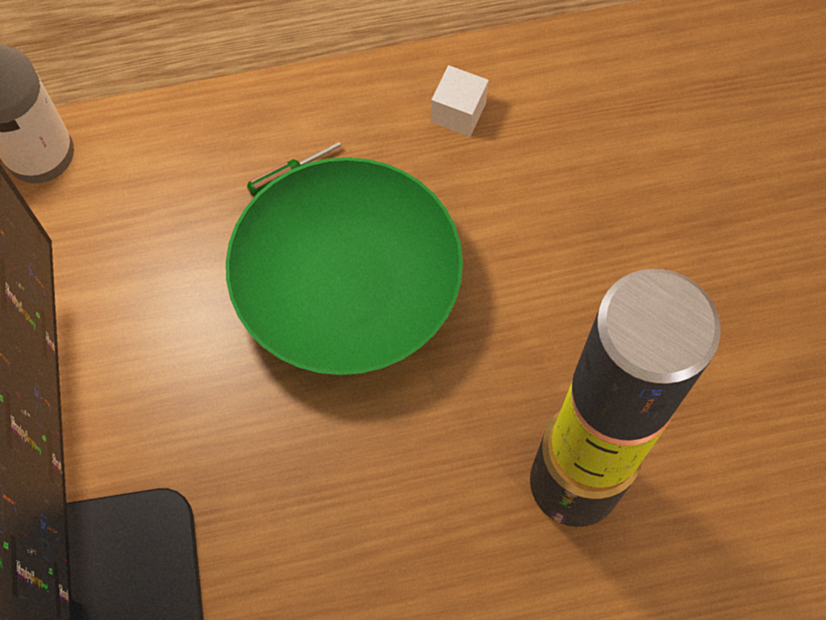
Of the cube near column 459, row 101 and the can near column 644, row 353, nearest the camera position is the can.
Taking depth into account, the spot at pixel column 471, row 618 and the spot at pixel column 35, row 54 are 1.592 m apart.
In this photo, of the bowl near column 344, row 266 and the spot at pixel column 580, row 500, the one closer to the camera is the spot at pixel column 580, row 500.
The distance from the camera to the screwdriver near column 282, row 169 is 1.052 m.
